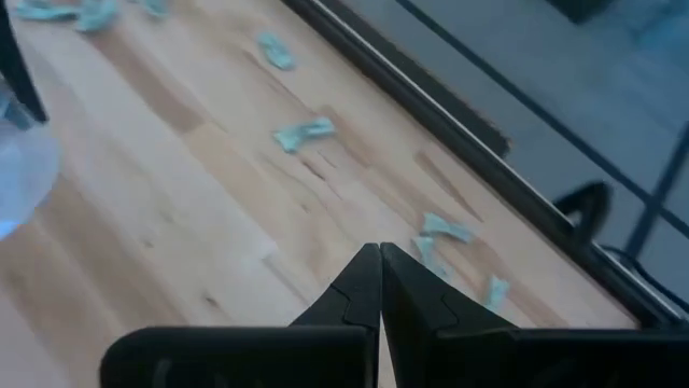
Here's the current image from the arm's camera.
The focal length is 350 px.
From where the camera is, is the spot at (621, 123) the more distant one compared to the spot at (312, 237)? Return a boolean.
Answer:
True
